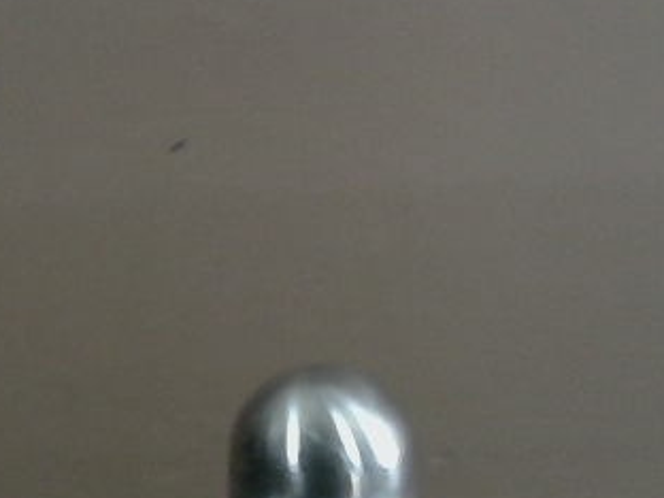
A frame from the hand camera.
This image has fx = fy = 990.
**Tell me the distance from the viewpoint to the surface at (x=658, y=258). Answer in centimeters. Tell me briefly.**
Relative to the camera, the surface at (x=658, y=258) sits at a depth of 28.2 cm.

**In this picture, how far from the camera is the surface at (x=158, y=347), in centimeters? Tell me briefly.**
The estimated depth of the surface at (x=158, y=347) from the camera is 28.1 cm.

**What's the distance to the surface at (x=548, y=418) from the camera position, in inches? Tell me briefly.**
In this image, the depth of the surface at (x=548, y=418) is roughly 11.2 in.

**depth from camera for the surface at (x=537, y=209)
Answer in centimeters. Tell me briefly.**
Measured from the camera, the surface at (x=537, y=209) is 28.1 cm away.

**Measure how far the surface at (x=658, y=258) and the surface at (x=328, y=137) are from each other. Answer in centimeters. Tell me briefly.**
The distance separating the surface at (x=658, y=258) and the surface at (x=328, y=137) is roughly 9.7 cm.

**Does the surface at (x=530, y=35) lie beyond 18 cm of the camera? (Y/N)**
Y

